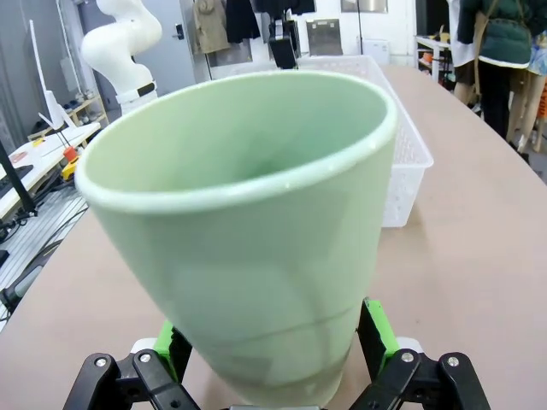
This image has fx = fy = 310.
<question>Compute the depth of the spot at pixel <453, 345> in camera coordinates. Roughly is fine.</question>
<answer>From the viewpoint of this photo, the spot at pixel <453, 345> is 17 centimetres away.</answer>
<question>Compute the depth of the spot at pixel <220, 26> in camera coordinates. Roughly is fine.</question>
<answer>From the viewpoint of this photo, the spot at pixel <220, 26> is 320 centimetres away.</answer>
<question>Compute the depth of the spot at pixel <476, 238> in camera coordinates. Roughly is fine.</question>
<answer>From the viewpoint of this photo, the spot at pixel <476, 238> is 24 centimetres away.</answer>
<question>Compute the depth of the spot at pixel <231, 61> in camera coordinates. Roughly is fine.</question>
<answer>From the viewpoint of this photo, the spot at pixel <231, 61> is 363 centimetres away.</answer>
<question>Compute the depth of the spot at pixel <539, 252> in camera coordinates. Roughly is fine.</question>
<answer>From the viewpoint of this photo, the spot at pixel <539, 252> is 21 centimetres away.</answer>
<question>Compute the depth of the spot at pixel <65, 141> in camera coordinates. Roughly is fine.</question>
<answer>From the viewpoint of this photo, the spot at pixel <65, 141> is 93 centimetres away.</answer>
